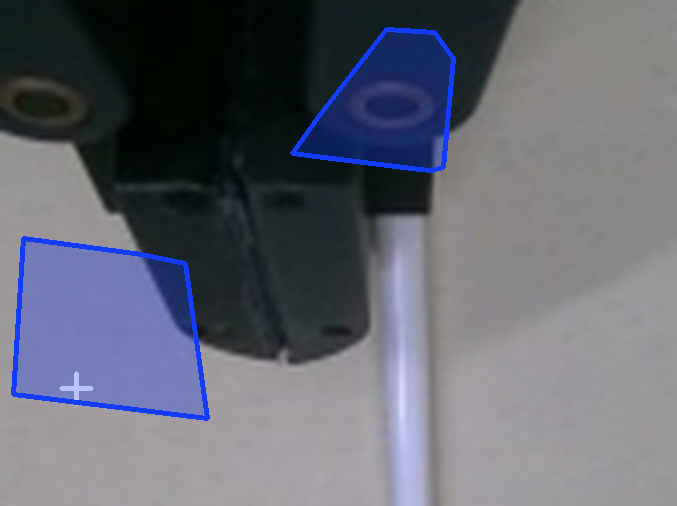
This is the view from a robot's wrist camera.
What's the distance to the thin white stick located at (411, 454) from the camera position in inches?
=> About 4.7 in
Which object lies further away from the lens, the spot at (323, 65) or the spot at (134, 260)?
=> The spot at (134, 260)
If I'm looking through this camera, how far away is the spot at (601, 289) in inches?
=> About 4.2 in
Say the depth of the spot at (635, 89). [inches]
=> About 4.0 in
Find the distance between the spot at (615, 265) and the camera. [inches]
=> About 4.2 in
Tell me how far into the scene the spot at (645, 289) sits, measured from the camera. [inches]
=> About 4.2 in
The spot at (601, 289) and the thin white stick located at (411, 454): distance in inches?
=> About 1.1 in
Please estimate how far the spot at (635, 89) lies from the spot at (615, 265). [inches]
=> About 0.7 in
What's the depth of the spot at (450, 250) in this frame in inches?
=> About 4.4 in
